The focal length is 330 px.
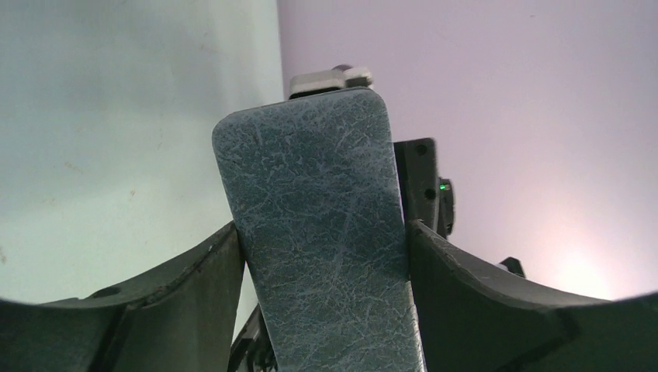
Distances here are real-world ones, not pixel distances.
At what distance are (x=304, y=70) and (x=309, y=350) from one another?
2.454ft

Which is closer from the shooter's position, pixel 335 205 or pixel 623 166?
pixel 335 205

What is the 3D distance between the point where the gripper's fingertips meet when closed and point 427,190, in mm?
94

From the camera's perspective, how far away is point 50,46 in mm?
213

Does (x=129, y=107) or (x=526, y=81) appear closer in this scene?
(x=129, y=107)

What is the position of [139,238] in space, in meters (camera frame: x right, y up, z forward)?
(-0.166, -0.044, 0.286)

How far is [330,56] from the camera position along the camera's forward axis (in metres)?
0.785

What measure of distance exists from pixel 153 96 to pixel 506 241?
0.825 metres

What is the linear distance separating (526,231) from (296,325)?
84.3 cm

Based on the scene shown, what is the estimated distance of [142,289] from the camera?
7.5 cm

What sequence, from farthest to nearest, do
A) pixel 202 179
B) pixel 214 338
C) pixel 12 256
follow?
pixel 202 179, pixel 12 256, pixel 214 338

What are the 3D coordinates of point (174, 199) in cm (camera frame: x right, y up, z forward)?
(-16.0, -1.3, 34.1)

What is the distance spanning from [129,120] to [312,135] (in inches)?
9.15

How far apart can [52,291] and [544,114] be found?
88.9 cm

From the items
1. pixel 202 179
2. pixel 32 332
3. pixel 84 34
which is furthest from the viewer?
pixel 202 179

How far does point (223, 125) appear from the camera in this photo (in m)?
0.117

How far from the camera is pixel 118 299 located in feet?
0.211

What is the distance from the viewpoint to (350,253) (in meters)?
0.129

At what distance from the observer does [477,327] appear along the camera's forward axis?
3.03 inches

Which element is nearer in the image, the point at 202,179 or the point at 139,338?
the point at 139,338

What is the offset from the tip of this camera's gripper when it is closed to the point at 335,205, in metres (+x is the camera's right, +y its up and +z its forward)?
(0.003, 0.011, -0.025)

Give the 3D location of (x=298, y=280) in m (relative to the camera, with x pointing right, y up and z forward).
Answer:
(-0.013, -0.037, 0.131)

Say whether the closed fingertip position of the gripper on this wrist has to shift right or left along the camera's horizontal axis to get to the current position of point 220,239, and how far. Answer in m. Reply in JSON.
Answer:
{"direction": "left", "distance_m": 0.037}

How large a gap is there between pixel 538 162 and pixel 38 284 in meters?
0.889

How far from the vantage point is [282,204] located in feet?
0.408

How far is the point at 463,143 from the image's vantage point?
2.592ft

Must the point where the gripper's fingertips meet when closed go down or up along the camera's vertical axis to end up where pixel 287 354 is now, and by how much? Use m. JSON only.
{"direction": "down", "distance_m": 0.052}
